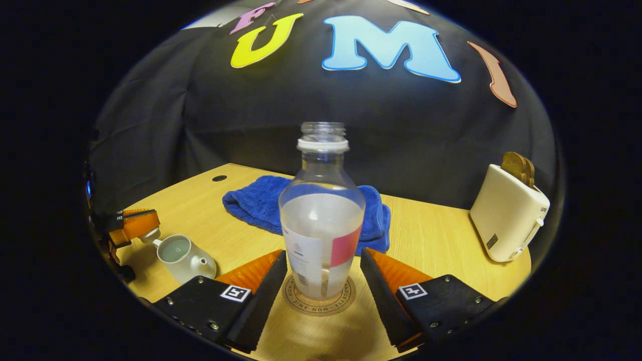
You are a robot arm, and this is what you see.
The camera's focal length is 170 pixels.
Please verify whether the lens is less than 9 inches from the surface at <252, 146>. Format: JSON
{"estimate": false}

I wonder if the coaster near <319, 299> is further away from the camera than the surface at <287, 74>. Format: JSON
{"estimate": false}

What's the distance to the surface at <200, 115> from the camera position in inches? Format: JSON
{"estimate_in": 20}

Quick one: the surface at <297, 257> or the surface at <386, 165>, which is farther out from the camera? Format: JSON
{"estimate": "surface at <386, 165>"}

